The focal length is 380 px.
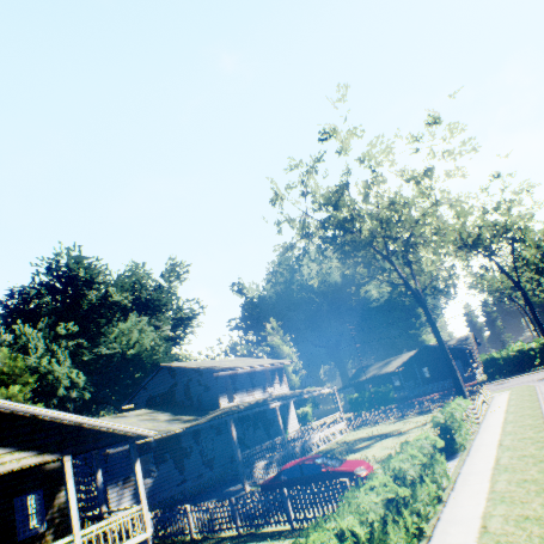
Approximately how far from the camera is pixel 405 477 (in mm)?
9360

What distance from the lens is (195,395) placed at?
102 feet

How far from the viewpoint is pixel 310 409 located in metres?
56.2

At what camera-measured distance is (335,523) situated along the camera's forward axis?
22.8 feet

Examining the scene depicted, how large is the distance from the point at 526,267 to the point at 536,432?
1867 inches

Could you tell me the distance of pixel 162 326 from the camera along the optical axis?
46504 millimetres

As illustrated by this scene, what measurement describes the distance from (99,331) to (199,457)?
27810mm

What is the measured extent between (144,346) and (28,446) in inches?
1148

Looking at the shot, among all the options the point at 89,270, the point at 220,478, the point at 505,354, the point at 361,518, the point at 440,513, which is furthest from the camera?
the point at 89,270

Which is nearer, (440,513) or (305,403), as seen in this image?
(440,513)

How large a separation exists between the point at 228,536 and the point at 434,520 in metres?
8.26

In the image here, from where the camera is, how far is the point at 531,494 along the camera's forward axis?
9048mm

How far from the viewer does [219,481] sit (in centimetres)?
2809

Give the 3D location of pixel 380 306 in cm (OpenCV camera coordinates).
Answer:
(2174, 738, 7378)

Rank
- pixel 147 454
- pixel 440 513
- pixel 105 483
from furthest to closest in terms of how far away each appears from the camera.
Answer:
1. pixel 147 454
2. pixel 105 483
3. pixel 440 513

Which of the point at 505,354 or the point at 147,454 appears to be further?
the point at 505,354

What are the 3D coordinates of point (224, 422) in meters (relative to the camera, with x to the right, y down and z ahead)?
(-3.62, 11.89, 29.02)

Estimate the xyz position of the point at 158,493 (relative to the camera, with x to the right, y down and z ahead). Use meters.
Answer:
(-6.79, 13.50, 22.48)

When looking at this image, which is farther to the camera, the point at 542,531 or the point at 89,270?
the point at 89,270

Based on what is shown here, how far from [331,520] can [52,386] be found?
40955 mm

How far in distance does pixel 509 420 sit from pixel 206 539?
1590cm

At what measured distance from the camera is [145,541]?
13.5 meters

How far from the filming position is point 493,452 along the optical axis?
45.2 feet
